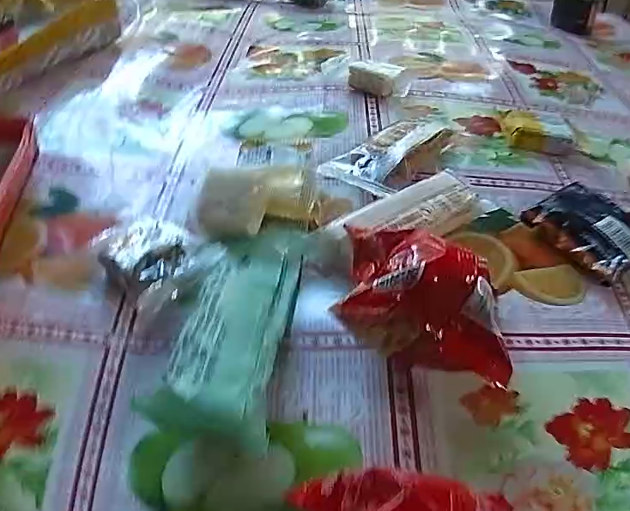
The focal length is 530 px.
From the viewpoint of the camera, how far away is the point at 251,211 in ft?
0.844

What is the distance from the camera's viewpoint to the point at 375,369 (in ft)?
0.680

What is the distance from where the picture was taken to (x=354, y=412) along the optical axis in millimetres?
193

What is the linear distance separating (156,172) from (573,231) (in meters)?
0.237

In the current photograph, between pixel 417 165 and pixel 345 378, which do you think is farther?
pixel 417 165

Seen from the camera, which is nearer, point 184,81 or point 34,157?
point 34,157

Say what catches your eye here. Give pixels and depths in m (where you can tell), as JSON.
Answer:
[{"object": "yellow basket", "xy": [21, 35]}, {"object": "green pack", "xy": [235, 339], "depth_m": 0.189}]

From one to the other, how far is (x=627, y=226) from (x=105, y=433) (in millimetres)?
269

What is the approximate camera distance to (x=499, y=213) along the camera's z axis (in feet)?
0.933

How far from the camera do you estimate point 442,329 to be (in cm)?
17.8

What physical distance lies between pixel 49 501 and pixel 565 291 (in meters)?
0.246

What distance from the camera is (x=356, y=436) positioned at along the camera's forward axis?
0.606ft

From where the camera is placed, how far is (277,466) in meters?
0.176

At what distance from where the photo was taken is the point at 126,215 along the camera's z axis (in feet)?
0.921

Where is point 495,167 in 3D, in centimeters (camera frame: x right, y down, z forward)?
(11.1, -5.9, 32.0)

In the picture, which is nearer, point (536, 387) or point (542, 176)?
point (536, 387)

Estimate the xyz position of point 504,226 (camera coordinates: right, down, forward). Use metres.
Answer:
(0.101, -0.019, 0.275)

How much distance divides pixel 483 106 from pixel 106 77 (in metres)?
0.291
